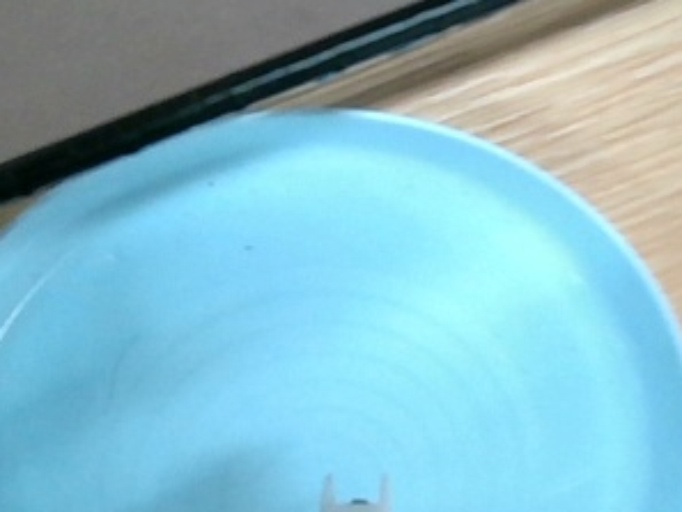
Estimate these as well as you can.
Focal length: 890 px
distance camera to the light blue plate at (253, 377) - 25.8 cm.
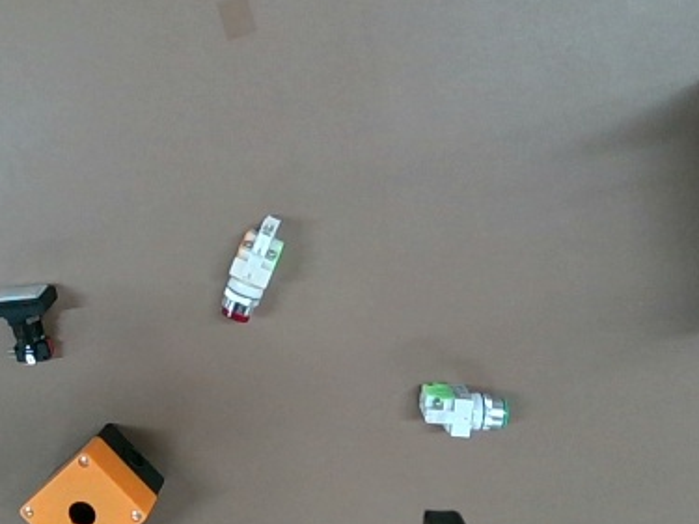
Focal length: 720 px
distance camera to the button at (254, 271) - 53.6 cm.
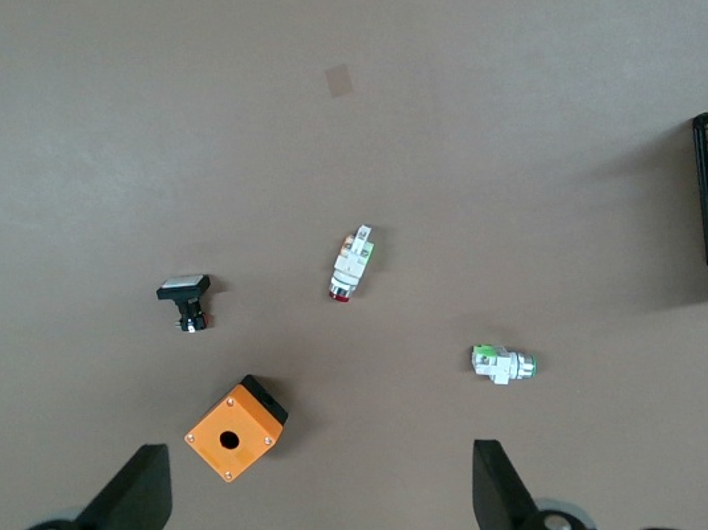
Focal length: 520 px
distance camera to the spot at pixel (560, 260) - 54.4 cm.
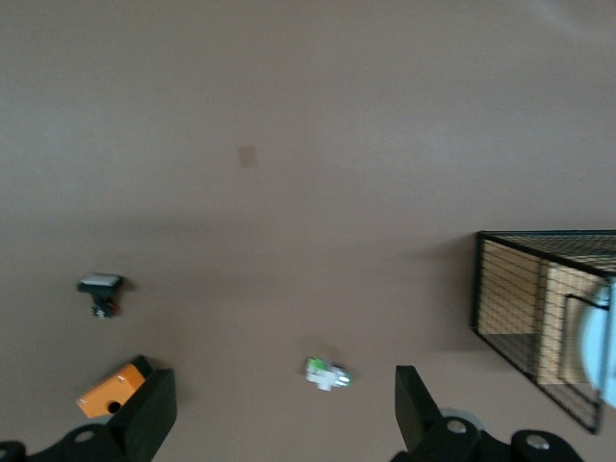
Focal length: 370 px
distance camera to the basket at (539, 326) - 49.9 cm.
